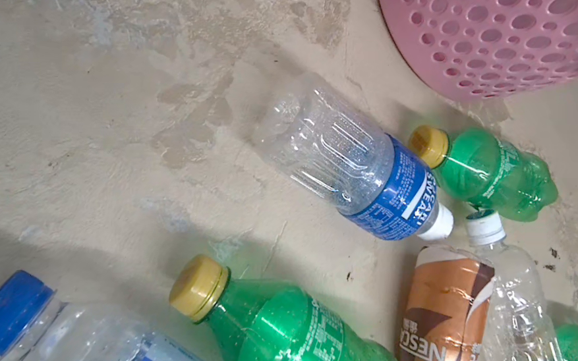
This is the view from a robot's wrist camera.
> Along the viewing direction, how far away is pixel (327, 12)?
That's 0.353 m.
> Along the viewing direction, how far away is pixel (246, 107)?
That's 0.307 m.
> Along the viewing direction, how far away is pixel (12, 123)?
That's 0.241 m.
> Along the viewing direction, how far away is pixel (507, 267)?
That's 0.356 m.
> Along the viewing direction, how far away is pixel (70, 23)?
That's 0.261 m.
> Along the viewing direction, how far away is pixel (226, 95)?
That's 0.301 m.
